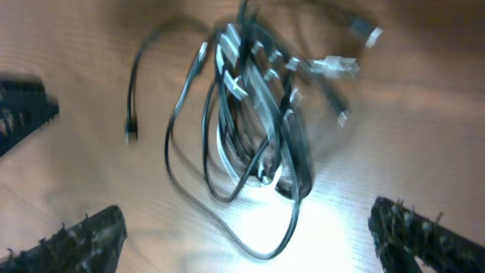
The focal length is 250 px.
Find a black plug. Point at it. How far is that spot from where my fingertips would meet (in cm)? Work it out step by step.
Where the fingertips would meet: pixel (239, 225), depth ≈ 9.5 cm
Black plug: pixel (132, 121), depth ≈ 32.4 cm
Ahead = object depth - fingertip depth = 32.4 - 9.5 = 22.9 cm
Right of the fingertips ≈ -14.2 cm
Down from the fingertips ≈ -5.3 cm
Total distance = sqrt(ahead^2 + right^2 + down^2) = sqrt(22.9^2 + (-14.2)^2 + (-5.3)^2) = 27.5 cm
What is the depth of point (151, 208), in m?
0.327
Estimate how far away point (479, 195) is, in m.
0.180
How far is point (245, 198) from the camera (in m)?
0.264
